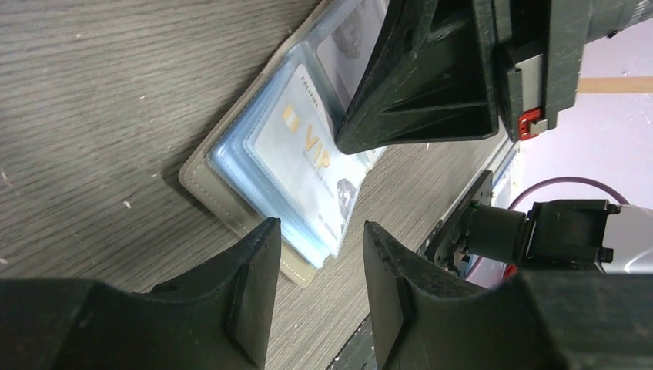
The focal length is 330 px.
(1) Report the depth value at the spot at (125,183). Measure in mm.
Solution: 113 millimetres
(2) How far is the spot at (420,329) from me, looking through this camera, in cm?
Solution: 6.0 centimetres
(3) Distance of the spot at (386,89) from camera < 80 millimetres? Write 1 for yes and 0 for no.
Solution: 0
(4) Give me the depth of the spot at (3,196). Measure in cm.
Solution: 9.0 centimetres
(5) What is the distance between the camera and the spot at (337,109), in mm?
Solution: 177 millimetres
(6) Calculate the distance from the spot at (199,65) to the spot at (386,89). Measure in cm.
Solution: 7.6 centimetres
